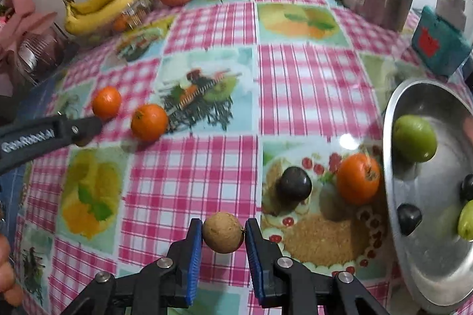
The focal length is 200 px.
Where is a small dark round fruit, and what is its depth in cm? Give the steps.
Pixel: (293, 185)
Opposite edges: (294, 166), (294, 202)
Span in the image = 202 - 166 = 36 px
Real span ≈ 2.6 cm
Distance = focal length × real span / span in the image = 200 × 2.6 / 36 = 14.4 cm
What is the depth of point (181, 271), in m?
0.071
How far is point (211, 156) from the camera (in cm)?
17.6
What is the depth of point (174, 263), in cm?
7.5
